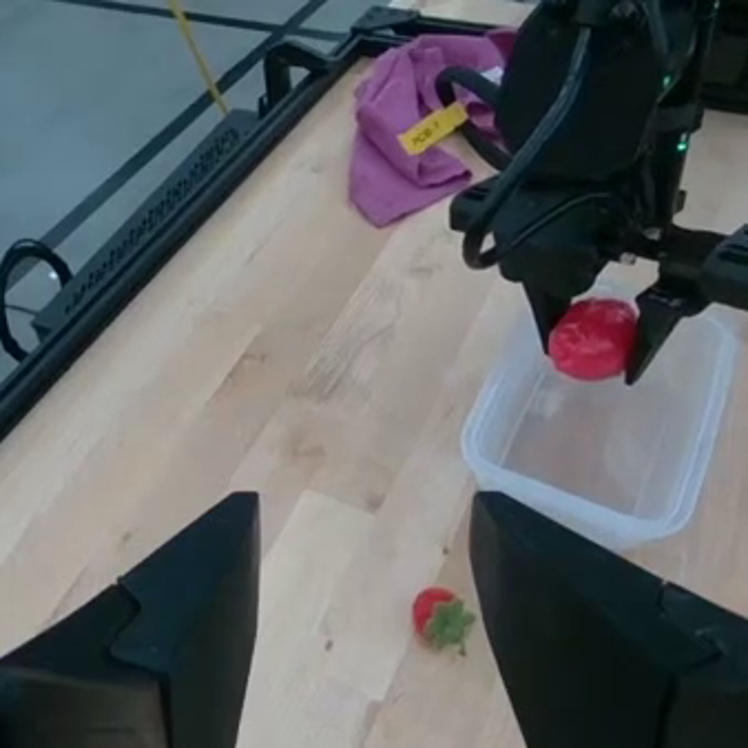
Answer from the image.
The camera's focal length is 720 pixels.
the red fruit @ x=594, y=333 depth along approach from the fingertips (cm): 28.2
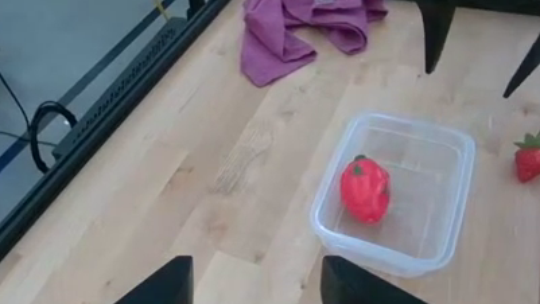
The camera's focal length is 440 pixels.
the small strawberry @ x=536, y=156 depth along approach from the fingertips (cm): 32.4
